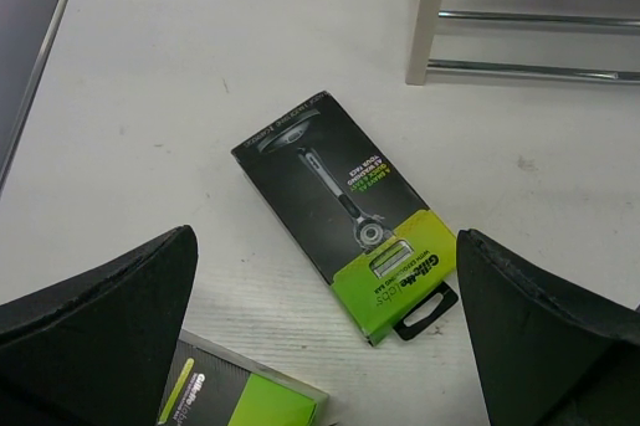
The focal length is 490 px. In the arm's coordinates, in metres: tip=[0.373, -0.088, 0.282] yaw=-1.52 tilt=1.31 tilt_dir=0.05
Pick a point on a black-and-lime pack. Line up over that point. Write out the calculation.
Black-and-lime pack: pixel (373, 237)
Where the gripper would land: (345, 337)
Offset right in the picture ≈ 0.021 m
Offset up in the picture ≈ 0.065 m
Picture right, in the arm's axes = (cos(yaw), sin(yaw)) = (cos(-1.52), sin(-1.52)) = (0.051, -0.999)
Picture up, in the arm's axes = (-sin(yaw), cos(yaw)) = (0.999, 0.051)
Move = offset right * picture right + offset up * picture up = 0.021 * (0.051, -0.999) + 0.065 * (0.999, 0.051) = (0.066, -0.018) m
New position = tip + move = (0.373, -0.088) + (0.066, -0.018) = (0.439, -0.106) m
Distance to move = sqrt(0.066^2 + (-0.018)^2) = 0.068 m
Lined up already (within 0.02 m)? 0.068 >= 0.02, so no
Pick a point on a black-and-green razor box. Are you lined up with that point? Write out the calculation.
Black-and-green razor box: pixel (235, 414)
Where the gripper would land: (345, 337)
Offset right in the picture ≈ -0.062 m
Offset up in the picture ≈ -0.055 m
Picture right, in the arm's axes = (cos(yaw), sin(yaw)) = (cos(-1.52), sin(-1.52)) = (0.051, -0.999)
Picture up, in the arm's axes = (-sin(yaw), cos(yaw)) = (0.999, 0.051)
Move = offset right * picture right + offset up * picture up = -0.062 * (0.051, -0.999) + (-0.055) * (0.999, 0.051) = (-0.058, 0.059) m
New position = tip + move = (0.373, -0.088) + (-0.058, 0.059) = (0.315, -0.029) m
Distance to move = sqrt((-0.058)^2 + 0.059^2) = 0.083 m
Lined up (within 0.02 m)? 0.083 >= 0.02, so no
